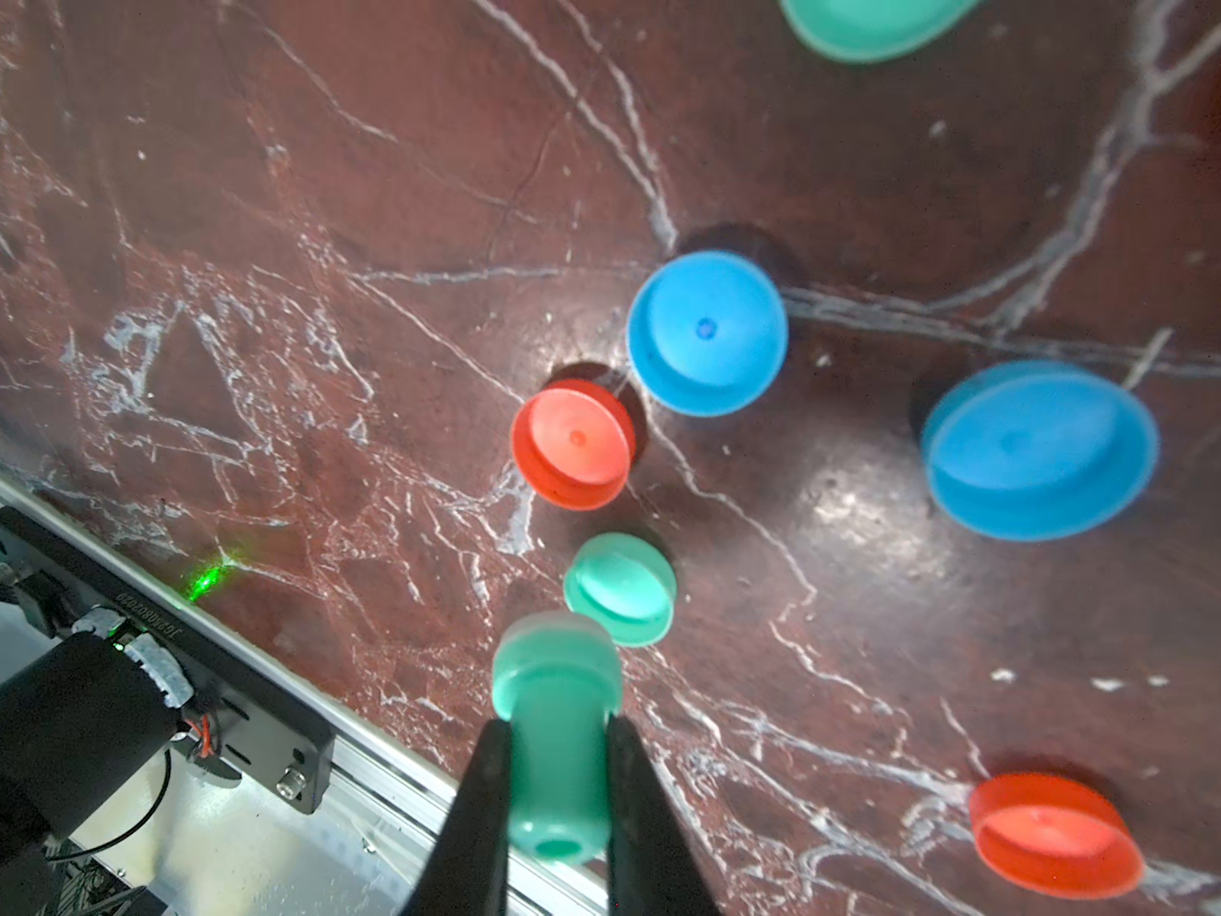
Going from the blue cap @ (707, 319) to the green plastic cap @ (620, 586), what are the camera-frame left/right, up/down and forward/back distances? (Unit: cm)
1 centimeter left, then 5 centimeters down, then 3 centimeters forward

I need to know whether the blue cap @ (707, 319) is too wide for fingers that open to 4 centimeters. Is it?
No

